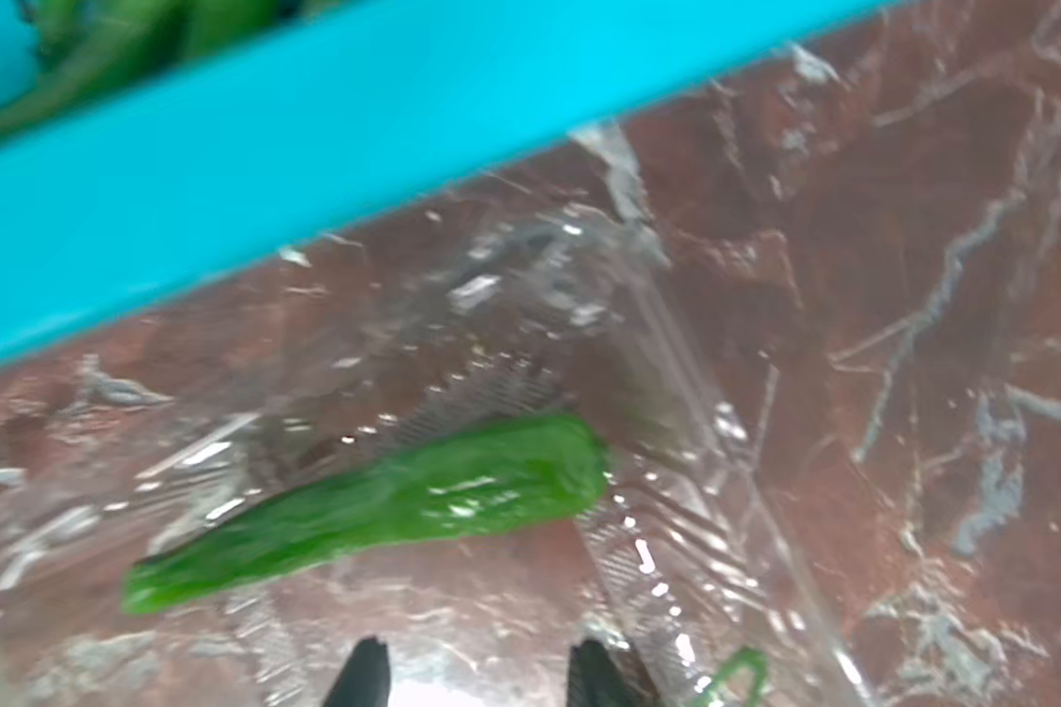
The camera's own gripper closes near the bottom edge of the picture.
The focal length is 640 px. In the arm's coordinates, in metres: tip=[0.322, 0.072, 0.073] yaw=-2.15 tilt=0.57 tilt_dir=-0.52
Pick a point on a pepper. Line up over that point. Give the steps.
Pepper: pixel (512, 474)
Where the gripper would land: (486, 560)
Gap right in the picture: about 0.006 m
Gap up in the picture: about 0.022 m
Picture right, in the arm's axes = (cos(yaw), sin(yaw)) = (cos(-2.15), sin(-2.15)) = (-0.547, -0.837)
Picture up, in the arm's axes = (-sin(yaw), cos(yaw)) = (0.837, -0.547)
Move = gap right * picture right + gap up * picture up = 0.006 * (-0.547, -0.837) + 0.022 * (0.837, -0.547) = (0.015, -0.017) m
New position = tip + move = (0.322, 0.072) + (0.015, -0.017) = (0.337, 0.055) m
Length of the move = sqrt(0.015^2 + (-0.017)^2) = 0.023 m
Lined up before the move (within 0.02 m)? 0.023 >= 0.02, so no
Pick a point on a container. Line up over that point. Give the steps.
Container: pixel (172, 702)
Where the gripper would land: (486, 560)
Gap right in the picture: about -0.077 m
Gap up in the picture: about -0.034 m
Picture right, in the arm's axes = (cos(yaw), sin(yaw)) = (cos(-2.15), sin(-2.15)) = (-0.547, -0.837)
Picture up, in the arm's axes = (-sin(yaw), cos(yaw)) = (0.837, -0.547)
Move = gap right * picture right + gap up * picture up = -0.077 * (-0.547, -0.837) + (-0.034) * (0.837, -0.547) = (0.014, 0.083) m
New position = tip + move = (0.322, 0.072) + (0.014, 0.083) = (0.336, 0.155) m
Length of the move = sqrt(0.014^2 + 0.083^2) = 0.084 m
Lined up before the move (within 0.02 m)? 0.084 >= 0.02, so no
